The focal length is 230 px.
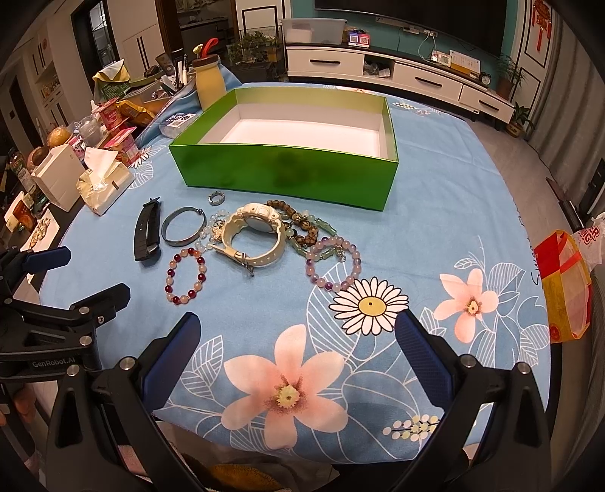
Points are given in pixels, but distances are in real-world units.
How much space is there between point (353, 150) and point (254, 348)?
30.3 centimetres

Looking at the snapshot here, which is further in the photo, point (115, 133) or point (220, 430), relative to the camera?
point (115, 133)

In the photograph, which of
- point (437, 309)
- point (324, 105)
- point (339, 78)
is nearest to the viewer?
point (437, 309)

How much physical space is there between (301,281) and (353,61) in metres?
1.848

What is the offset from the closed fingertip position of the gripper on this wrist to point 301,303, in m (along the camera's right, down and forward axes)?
(0.001, 0.016, 0.080)

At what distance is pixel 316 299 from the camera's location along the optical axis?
0.211 metres

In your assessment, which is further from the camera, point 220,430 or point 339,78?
point 339,78

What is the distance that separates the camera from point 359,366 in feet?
0.572

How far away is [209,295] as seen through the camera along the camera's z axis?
0.215 m

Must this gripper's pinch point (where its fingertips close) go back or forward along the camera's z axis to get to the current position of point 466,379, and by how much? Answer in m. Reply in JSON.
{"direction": "back", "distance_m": 0.076}

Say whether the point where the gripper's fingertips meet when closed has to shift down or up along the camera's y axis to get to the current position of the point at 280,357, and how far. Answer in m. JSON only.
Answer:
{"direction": "down", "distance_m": 0.058}

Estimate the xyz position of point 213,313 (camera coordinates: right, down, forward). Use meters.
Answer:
(-0.081, 0.064, 0.204)

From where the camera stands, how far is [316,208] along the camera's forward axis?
0.270 metres

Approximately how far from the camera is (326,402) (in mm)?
159

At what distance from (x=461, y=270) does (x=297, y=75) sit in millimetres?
1919

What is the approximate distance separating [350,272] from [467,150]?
0.392 metres

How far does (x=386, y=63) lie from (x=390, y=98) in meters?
1.466

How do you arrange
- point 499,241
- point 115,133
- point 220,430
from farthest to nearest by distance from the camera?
point 115,133
point 499,241
point 220,430

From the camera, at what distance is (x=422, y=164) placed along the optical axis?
0.320m

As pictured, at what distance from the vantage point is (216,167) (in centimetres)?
26.3

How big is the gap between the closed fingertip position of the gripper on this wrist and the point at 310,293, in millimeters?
86

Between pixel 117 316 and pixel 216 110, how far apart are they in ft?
1.109

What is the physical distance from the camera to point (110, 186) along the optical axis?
0.927ft

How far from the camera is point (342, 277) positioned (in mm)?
222

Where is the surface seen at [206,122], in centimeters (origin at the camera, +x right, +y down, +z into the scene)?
(-14.5, -19.3, 30.7)

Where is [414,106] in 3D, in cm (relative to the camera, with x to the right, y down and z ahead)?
(29.4, -35.6, 46.0)

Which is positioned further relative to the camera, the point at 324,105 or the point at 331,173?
the point at 324,105
